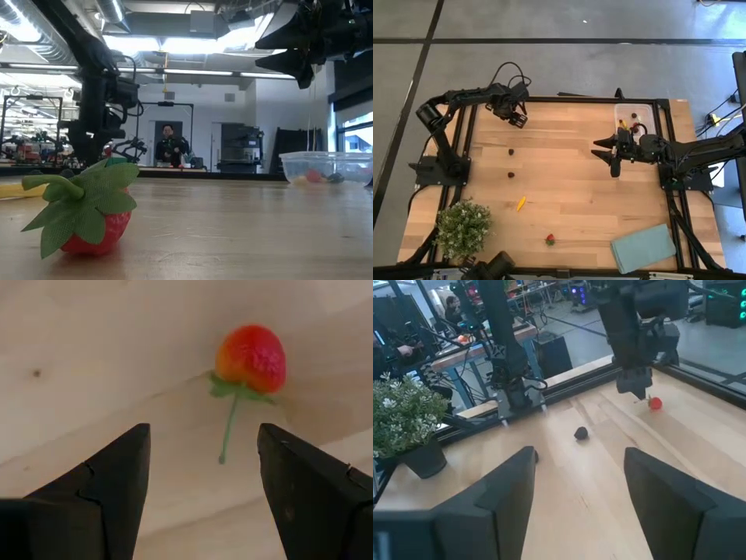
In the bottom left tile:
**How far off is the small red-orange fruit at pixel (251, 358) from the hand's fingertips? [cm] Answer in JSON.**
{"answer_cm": 3.6}

